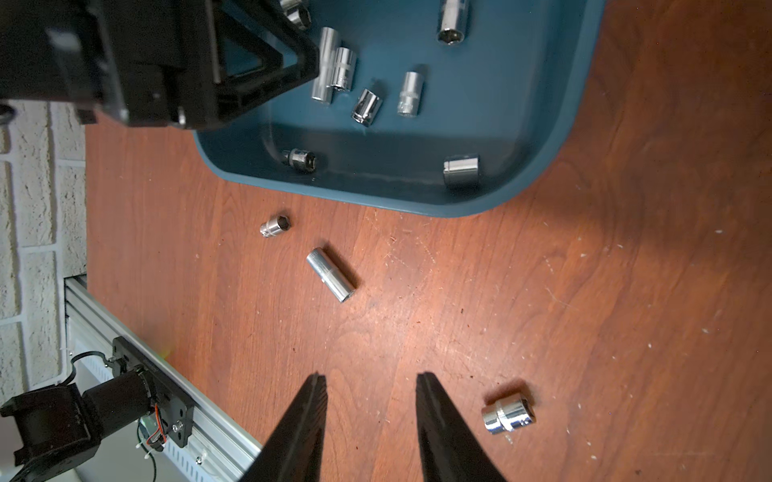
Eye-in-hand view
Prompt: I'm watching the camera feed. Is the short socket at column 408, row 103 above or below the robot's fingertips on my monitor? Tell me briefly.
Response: In the camera image, the short socket at column 408, row 103 is above the robot's fingertips.

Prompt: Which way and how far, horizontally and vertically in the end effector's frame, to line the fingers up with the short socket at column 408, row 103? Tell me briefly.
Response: It's 2 cm right and 8 cm up.

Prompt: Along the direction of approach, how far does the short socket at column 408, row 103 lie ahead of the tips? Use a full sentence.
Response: The gripper's remaining advance to be level with the short socket at column 408, row 103 is 14 cm.

